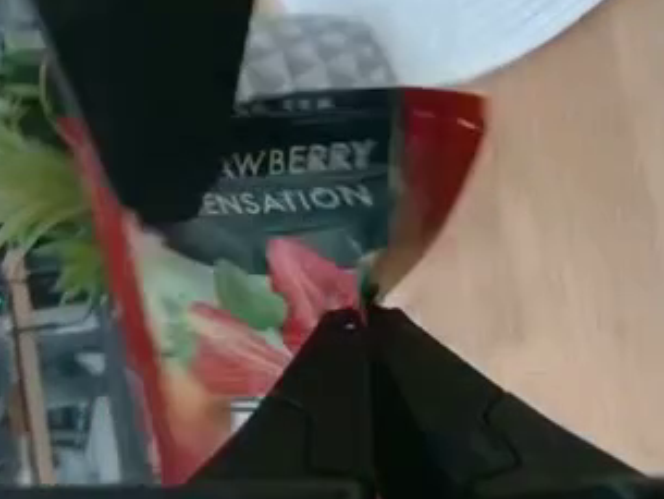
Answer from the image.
Prompt: What's the depth to the red tea sachet at pixel (x=305, y=186) (inches)?
Response: I'd estimate 4.0 inches.

Prompt: Is the camera closer to the point at (x=403, y=153) than to the point at (x=458, y=465)? Answer yes or no.
Response: no

Prompt: State how much farther from the camera the point at (x=538, y=301) is than the point at (x=207, y=334). In inches, please.
Response: My estimate is 5.8 inches.

Prompt: Find the distance between the point at (x=166, y=94) and the camera. In inches, please.
Response: Around 3.5 inches.

Prompt: Between the red tea sachet at pixel (x=305, y=186) and the point at (x=416, y=386), what's the distance (inches)?
Response: Somewhere around 1.4 inches.

Prompt: How far is the point at (x=403, y=153) located from the point at (x=166, y=94) (inches)?
Response: Roughly 1.4 inches in a straight line.

